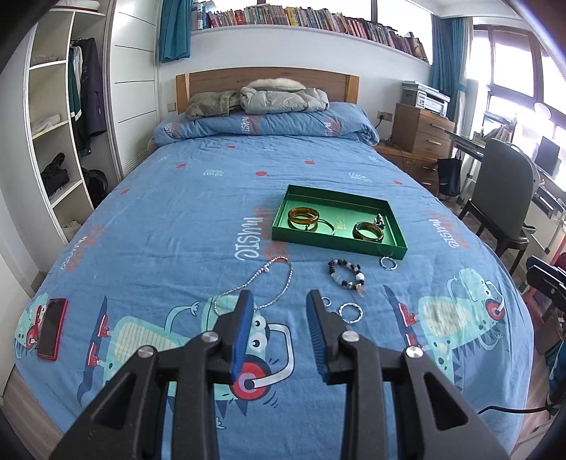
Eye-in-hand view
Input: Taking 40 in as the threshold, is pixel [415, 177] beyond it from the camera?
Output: Yes.
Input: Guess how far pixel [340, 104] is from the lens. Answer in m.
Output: 1.414
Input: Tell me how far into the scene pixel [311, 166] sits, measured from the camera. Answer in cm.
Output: 86.1
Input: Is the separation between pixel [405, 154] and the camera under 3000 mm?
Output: Yes.
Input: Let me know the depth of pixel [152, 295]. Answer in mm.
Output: 342
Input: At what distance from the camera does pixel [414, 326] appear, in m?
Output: 0.307
